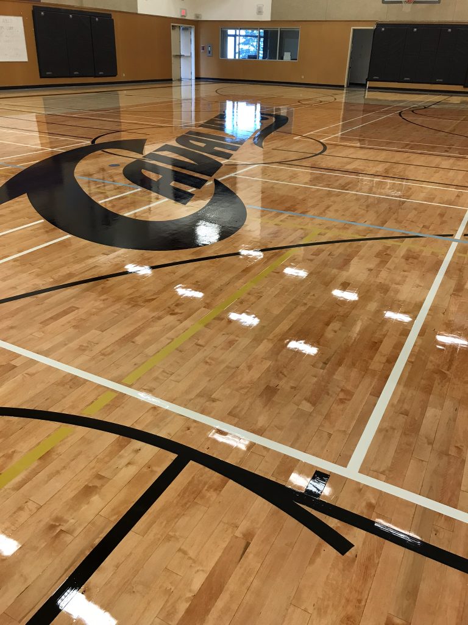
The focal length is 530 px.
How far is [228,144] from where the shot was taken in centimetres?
1075

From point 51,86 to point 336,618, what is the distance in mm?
22605

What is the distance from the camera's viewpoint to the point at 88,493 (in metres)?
2.45

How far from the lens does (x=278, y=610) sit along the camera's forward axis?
196 cm

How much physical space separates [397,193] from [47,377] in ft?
19.4

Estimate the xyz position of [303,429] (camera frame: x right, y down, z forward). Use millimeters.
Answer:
(380, 641, 2898)

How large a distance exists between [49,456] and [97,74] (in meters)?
22.9

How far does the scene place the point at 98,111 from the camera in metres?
14.8

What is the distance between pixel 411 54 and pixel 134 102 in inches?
478

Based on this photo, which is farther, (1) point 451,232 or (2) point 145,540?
(1) point 451,232

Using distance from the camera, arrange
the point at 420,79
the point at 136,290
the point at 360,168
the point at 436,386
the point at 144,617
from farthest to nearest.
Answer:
the point at 420,79 > the point at 360,168 > the point at 136,290 > the point at 436,386 > the point at 144,617

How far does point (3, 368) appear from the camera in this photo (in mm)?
3340

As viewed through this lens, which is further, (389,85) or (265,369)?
(389,85)

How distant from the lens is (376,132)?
12703mm

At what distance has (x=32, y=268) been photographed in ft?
15.8

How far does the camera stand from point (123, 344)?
3.63m

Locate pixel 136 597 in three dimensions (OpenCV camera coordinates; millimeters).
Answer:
(-370, 1077, 1997)

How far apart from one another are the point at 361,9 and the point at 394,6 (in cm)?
140

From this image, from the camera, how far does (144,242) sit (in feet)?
18.0

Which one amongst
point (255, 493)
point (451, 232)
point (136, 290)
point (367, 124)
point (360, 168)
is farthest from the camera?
point (367, 124)

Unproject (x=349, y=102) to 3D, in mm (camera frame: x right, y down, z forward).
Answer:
(4232, -7694, 19328)

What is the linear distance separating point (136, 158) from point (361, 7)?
18201 millimetres

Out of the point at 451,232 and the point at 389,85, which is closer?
the point at 451,232
